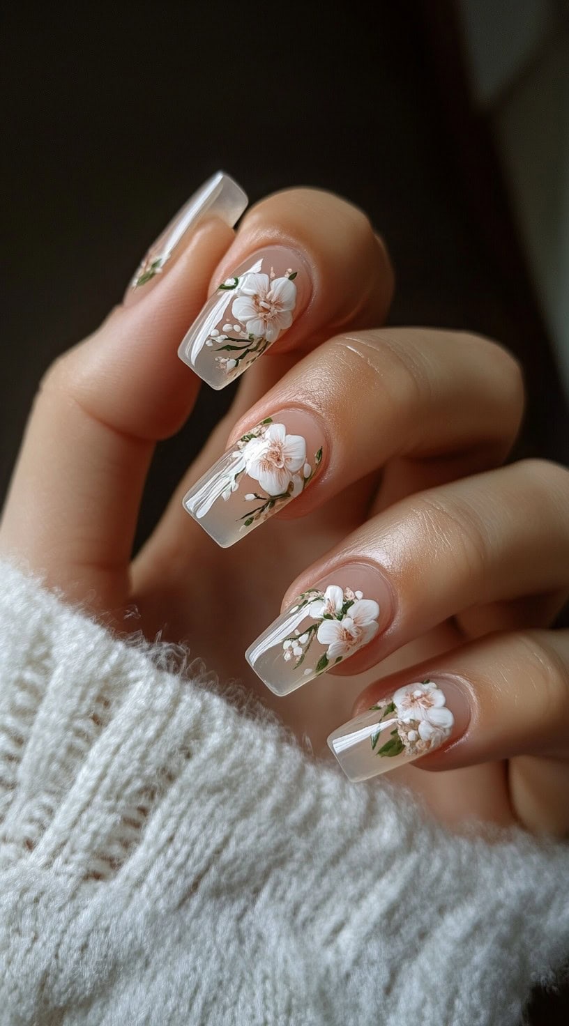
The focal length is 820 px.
- the long coffin nail located at (321, 628) depth: 10.9 centimeters
- the spot at (449, 726) depth: 11.0 centimeters
- the spot at (310, 856) depth: 11.4 centimeters
- the spot at (26, 661) depth: 10.6 centimeters
